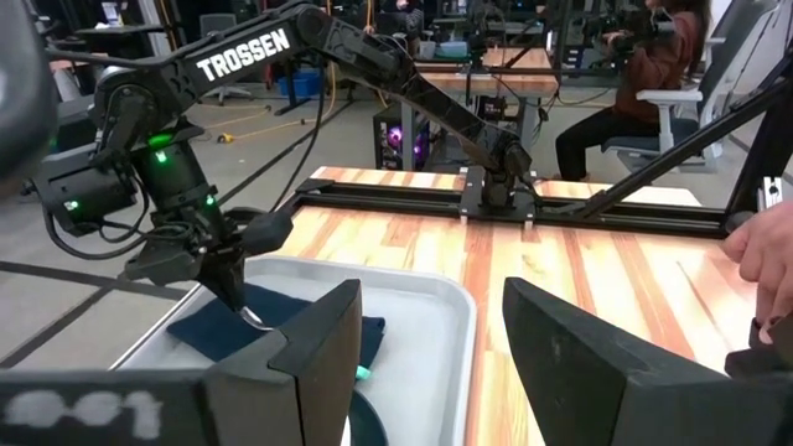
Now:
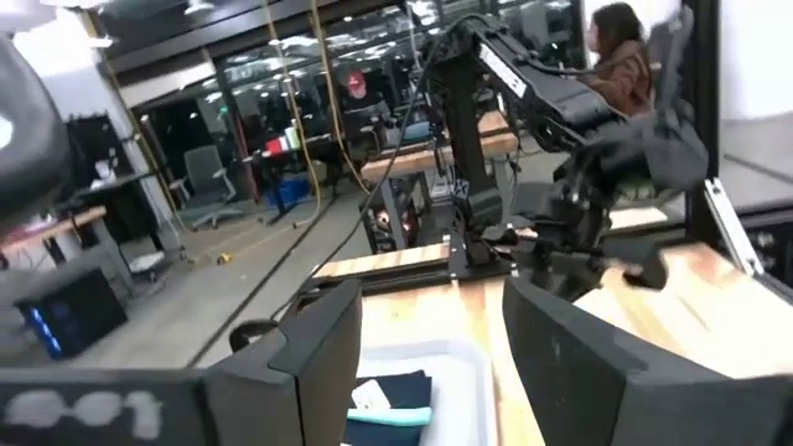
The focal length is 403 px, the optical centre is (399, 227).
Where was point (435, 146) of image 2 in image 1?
[469, 71]
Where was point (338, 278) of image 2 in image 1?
[342, 185]
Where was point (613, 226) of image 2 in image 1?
[643, 201]
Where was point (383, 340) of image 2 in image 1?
[374, 263]
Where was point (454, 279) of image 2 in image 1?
[463, 215]
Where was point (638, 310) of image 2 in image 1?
[648, 294]
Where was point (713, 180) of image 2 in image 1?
[773, 178]
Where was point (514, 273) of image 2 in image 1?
[528, 224]
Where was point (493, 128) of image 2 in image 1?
[535, 66]
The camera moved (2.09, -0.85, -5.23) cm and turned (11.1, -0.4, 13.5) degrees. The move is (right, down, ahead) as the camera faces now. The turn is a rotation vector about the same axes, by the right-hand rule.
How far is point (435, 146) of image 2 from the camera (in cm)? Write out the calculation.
Match in image 1: (469, 71)
Lens distortion: small
With the camera's turn undone = (469, 71) rotated by (-11.1, 0.4, -13.5) degrees = (440, 143)
Parallax in x = 440 − 435 = 5 px, too small to triangulate
Estimated depth ≈ 205.5 cm
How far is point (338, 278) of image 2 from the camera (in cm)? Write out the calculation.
Match in image 1: (342, 185)
Lens distortion: small
With the camera's turn undone = (342, 185) rotated by (-11.1, 0.4, -13.5) degrees = (346, 277)
Parallax in x = 346 − 338 = 8 px, too small to triangulate
Estimated depth ≈ 85.5 cm
